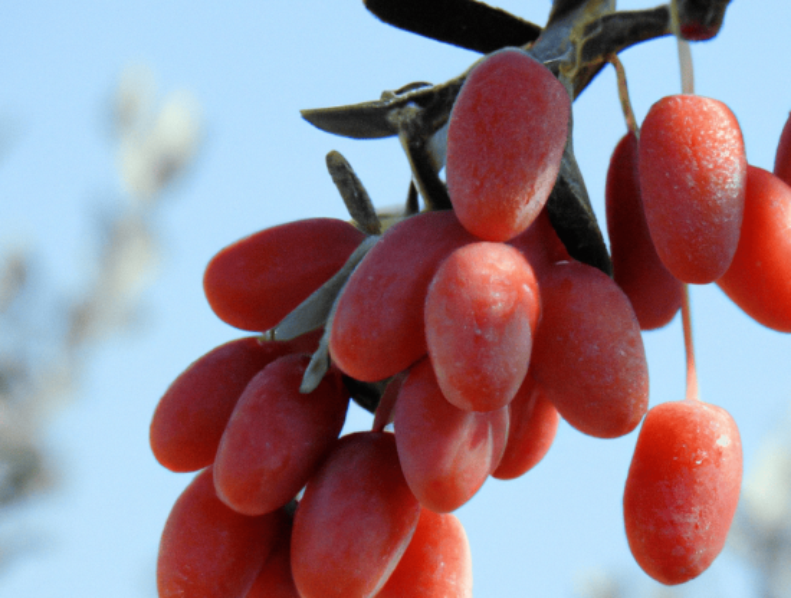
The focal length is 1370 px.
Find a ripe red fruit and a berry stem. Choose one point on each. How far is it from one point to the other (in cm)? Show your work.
Ripe red fruit: pixel (636, 243), depth ≈ 14.2 cm
Berry stem: pixel (689, 348), depth ≈ 14.1 cm
Gap across the image ≈ 1.2 cm
Depth gap = 14.2 - 14.1 = 0.1 cm
Straight-line distance = √(gap across the image² + depth gap²) = √(1.2² + 0.1²) = 1.2 cm
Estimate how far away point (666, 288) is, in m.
0.143
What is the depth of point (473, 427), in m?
0.128
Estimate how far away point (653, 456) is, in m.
0.132
